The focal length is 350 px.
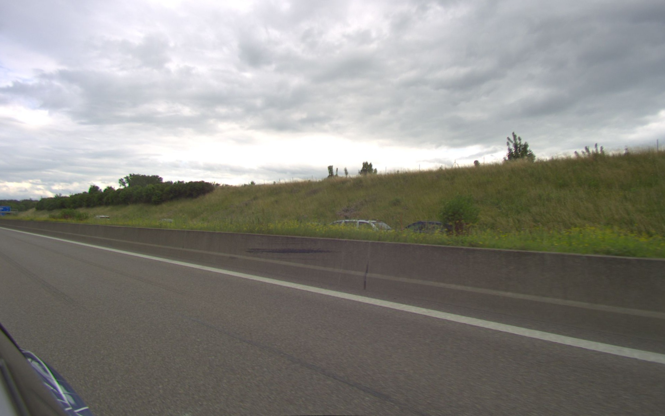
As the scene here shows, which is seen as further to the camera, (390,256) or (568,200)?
(568,200)

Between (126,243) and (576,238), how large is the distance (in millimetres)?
15959

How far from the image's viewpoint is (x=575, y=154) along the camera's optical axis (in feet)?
122

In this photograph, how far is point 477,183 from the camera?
132 ft

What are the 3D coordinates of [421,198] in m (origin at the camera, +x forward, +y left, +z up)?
(42.45, -11.52, 1.03)

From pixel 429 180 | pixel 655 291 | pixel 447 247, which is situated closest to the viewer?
pixel 655 291

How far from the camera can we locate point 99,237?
57.8 ft

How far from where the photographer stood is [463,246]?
5.60 meters

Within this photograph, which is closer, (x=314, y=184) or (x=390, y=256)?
(x=390, y=256)

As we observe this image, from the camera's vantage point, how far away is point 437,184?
43671 millimetres

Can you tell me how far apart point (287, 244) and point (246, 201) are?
61.8 metres

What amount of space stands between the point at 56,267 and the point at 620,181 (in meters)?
39.8

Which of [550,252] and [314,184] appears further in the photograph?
[314,184]

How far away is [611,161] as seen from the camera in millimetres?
33713

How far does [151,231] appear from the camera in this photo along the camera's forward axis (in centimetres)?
1346

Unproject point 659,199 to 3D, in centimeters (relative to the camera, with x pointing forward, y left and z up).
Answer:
(2713, -2608, 57)

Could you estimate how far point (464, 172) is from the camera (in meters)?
43.3

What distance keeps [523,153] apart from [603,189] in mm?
17312

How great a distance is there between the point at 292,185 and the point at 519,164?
1526 inches

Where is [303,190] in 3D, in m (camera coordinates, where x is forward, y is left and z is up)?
(62.16, 4.19, 2.90)

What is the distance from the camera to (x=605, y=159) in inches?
1346

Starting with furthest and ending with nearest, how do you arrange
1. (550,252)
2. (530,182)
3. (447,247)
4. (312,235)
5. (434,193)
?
(434,193) → (530,182) → (312,235) → (447,247) → (550,252)

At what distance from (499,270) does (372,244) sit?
2293 millimetres
